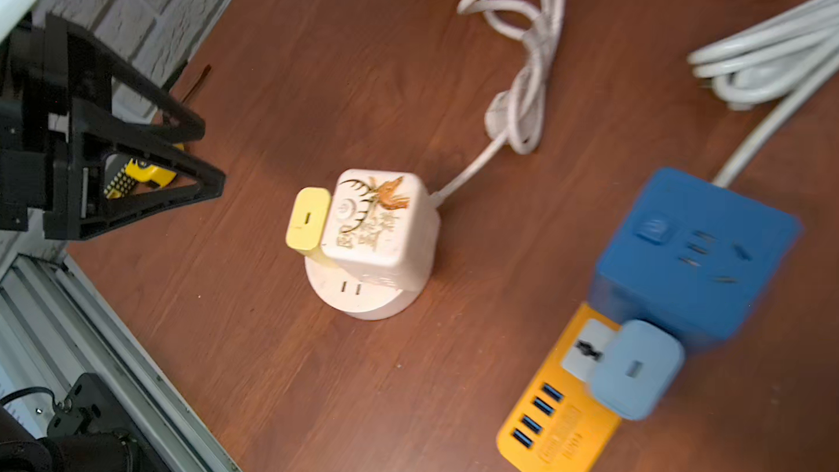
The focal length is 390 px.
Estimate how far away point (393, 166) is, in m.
0.335
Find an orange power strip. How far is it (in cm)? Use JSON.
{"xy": [551, 433], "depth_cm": 22.8}
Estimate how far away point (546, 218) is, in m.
0.287
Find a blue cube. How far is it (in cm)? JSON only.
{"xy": [696, 253], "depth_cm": 17.6}
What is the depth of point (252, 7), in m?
0.432
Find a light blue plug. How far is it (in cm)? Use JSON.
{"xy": [632, 372], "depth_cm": 18.7}
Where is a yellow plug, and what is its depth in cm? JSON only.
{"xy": [307, 218], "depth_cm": 26.5}
